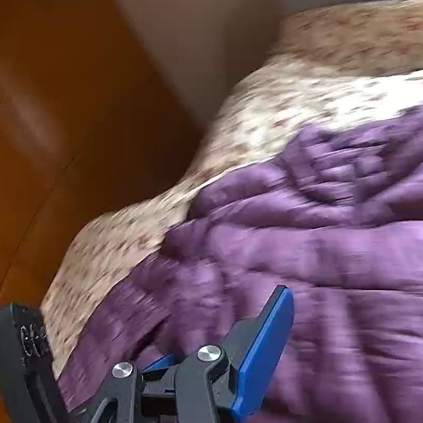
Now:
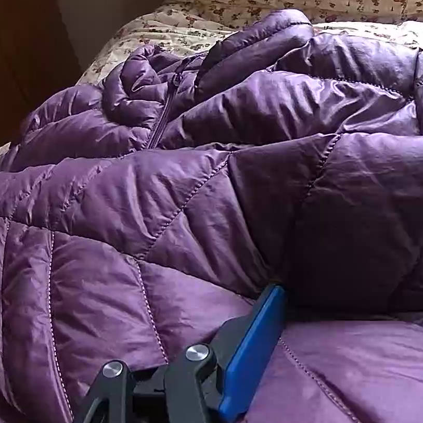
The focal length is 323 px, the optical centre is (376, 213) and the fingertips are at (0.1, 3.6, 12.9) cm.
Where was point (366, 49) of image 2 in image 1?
out of view
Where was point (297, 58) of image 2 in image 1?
out of view
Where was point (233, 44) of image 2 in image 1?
[400, 137]
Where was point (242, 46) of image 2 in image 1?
[408, 139]
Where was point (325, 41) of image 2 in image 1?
out of view
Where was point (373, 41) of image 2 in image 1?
out of view
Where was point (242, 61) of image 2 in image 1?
[413, 153]
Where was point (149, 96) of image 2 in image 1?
[341, 178]
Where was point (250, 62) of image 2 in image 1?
[419, 153]
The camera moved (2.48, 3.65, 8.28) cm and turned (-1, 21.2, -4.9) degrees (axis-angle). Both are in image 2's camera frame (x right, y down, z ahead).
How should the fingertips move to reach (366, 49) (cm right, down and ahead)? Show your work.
In image 1: out of view, so can't triangulate
Estimated depth ≈ 16.6 cm
Right of the camera ≈ -0.6 cm
Down from the camera ≈ -9.3 cm
From the fingertips = (right, down, depth) - fingertips = (-0.6, -9.3, 16.6) - (0.1, 3.6, 12.9) = (-0.7, -12.9, 3.7) cm
Between the fingers? no
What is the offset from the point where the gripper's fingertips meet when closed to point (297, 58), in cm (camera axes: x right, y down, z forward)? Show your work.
In image 1: out of view, so can't triangulate
Estimated depth ≈ 16.3 cm
Right of the camera ≈ -4.4 cm
Down from the camera ≈ -8.7 cm
From the fingertips = (right, down, depth) - fingertips = (-4.4, -8.7, 16.3) - (0.1, 3.6, 12.9) = (-4.5, -12.3, 3.4) cm
Between the fingers? no
